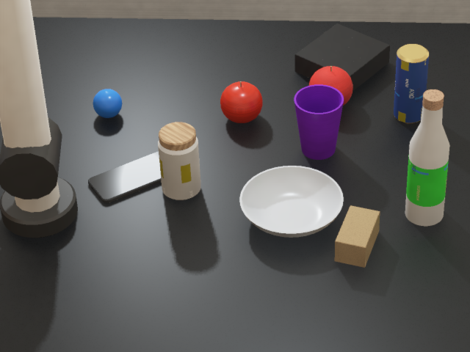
**Question:** What distance is the point at (425, 66) from the camera at?
[a] 7.0 ft
[b] 4.3 ft
**Answer:** a

**Question:** Which one's further back, the bottle seen at (427, 164) or the point at (348, 100)?
[a] the point at (348, 100)
[b] the bottle seen at (427, 164)
**Answer:** a

**Question:** I'd like the distance from the camera to the cup seen at (318, 119).
[a] 3.7 ft
[b] 6.8 ft
**Answer:** b

**Question:** From where this photo was taken, how far away is the bowl seen at (291, 201)?
[a] 12.0 ft
[b] 6.8 ft
**Answer:** b

**Question:** Of the point at (340, 112) and the point at (244, 14), which one is farther from the camera?
[a] the point at (244, 14)
[b] the point at (340, 112)
**Answer:** a

**Question:** Along the viewing direction, how far away is the phone seen at (127, 178)?
[a] 3.6 ft
[b] 7.0 ft
[c] 0.9 ft
[d] 1.8 ft
**Answer:** b

